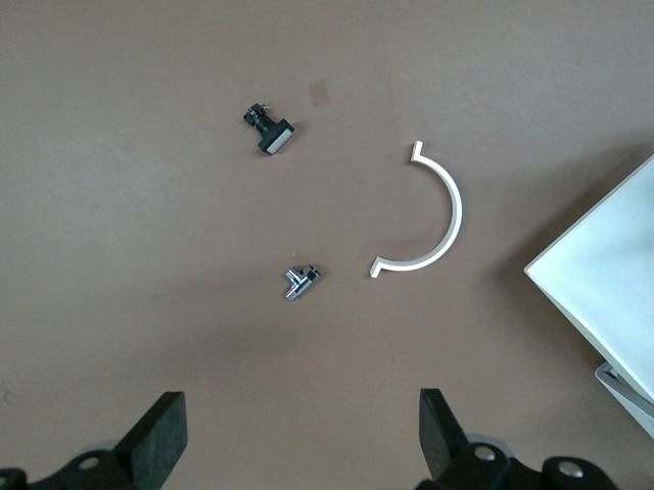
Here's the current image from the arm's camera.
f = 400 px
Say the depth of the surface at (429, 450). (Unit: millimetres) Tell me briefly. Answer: The surface at (429, 450) is at a depth of 132 mm.
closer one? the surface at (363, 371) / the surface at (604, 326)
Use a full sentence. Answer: Depth-wise, of the surface at (363, 371) and the surface at (604, 326), the nearer is the surface at (604, 326).
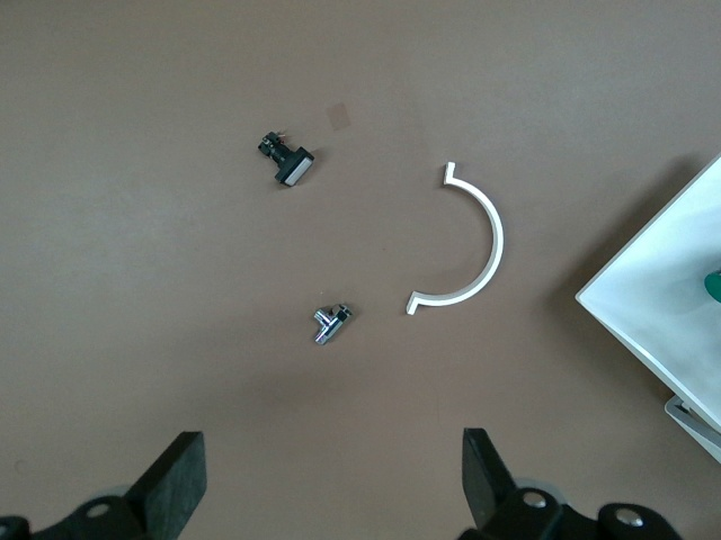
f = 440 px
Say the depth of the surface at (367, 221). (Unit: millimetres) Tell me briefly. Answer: The surface at (367, 221) is at a depth of 556 mm.
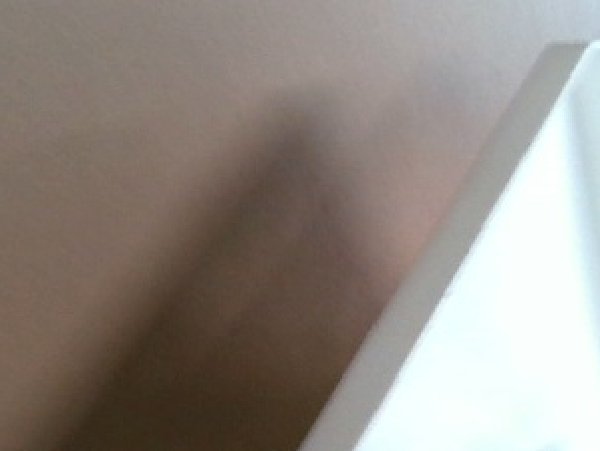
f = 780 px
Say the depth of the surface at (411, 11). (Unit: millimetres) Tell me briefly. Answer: The surface at (411, 11) is at a depth of 277 mm.
